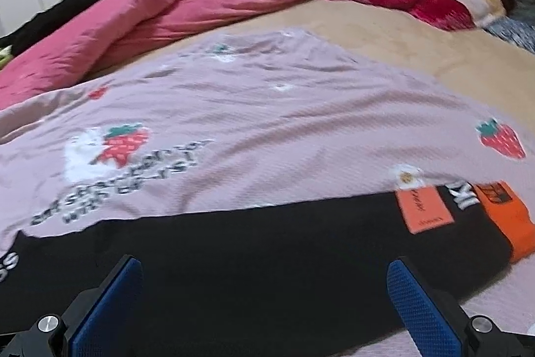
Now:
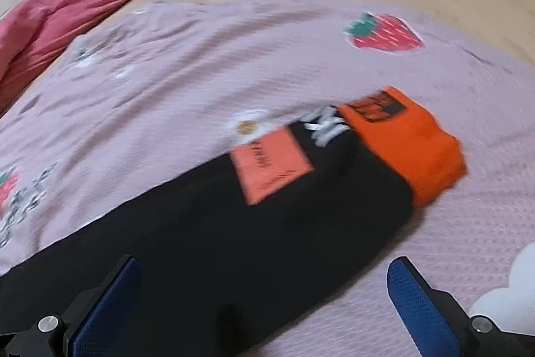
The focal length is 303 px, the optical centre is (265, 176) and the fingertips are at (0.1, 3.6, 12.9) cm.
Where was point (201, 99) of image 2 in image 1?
[371, 142]
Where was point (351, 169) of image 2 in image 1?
[478, 228]
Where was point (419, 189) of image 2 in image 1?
[514, 252]
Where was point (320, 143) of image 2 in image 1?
[460, 206]
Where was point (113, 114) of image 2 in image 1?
[287, 123]
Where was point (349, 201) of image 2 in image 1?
[474, 248]
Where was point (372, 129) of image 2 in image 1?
[492, 207]
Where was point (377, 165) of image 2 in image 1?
[494, 230]
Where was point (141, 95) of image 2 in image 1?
[316, 118]
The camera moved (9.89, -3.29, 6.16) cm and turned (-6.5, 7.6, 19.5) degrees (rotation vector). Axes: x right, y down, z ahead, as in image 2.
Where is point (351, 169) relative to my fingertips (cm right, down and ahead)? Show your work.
In image 1: (478, 228)
Lens distortion: too large to triangulate
Depth by eye: about 16.0 cm
Right of the camera: about 4.7 cm
Down from the camera: about -0.4 cm
From the fingertips = (right, down, depth) - fingertips = (4.7, -0.4, 16.0) - (0.1, 3.6, 12.9) = (4.6, -4.0, 3.1) cm
Between the fingers? no
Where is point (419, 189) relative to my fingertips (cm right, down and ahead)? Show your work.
In image 1: (514, 252)
Lens distortion: too large to triangulate
Depth by eye: about 13.5 cm
Right of the camera: about 7.6 cm
Down from the camera: about 0.7 cm
From the fingertips = (right, down, depth) - fingertips = (7.6, 0.7, 13.5) - (0.1, 3.6, 12.9) = (7.5, -2.9, 0.6) cm
Between the fingers? no
